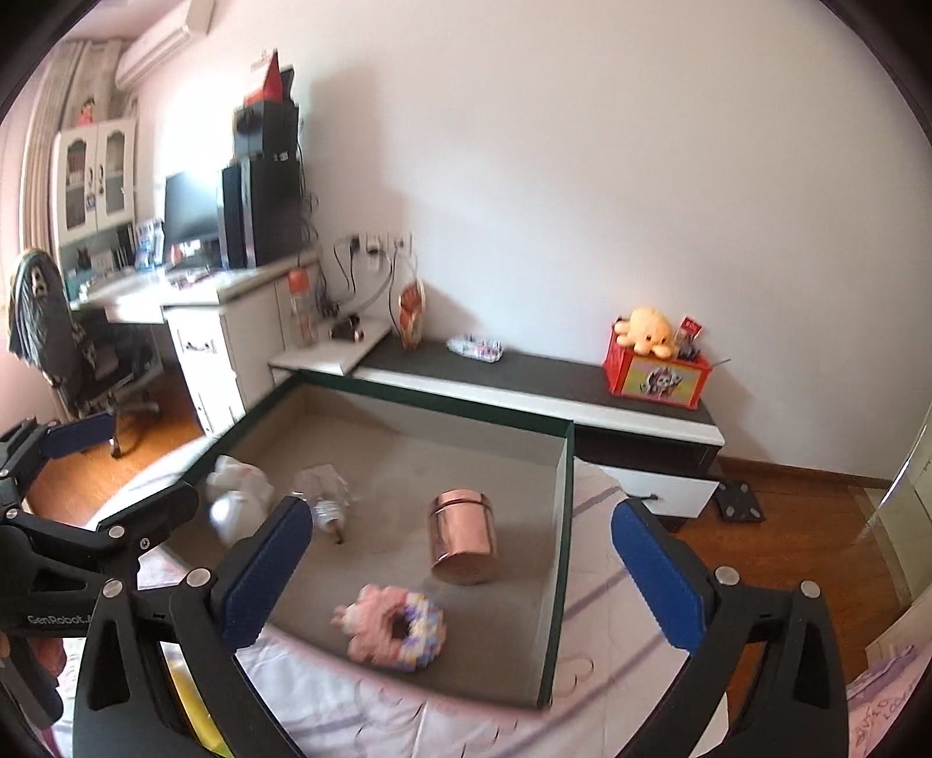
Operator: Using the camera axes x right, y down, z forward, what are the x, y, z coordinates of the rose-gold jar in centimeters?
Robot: (0.3, 9.0, 20.0)
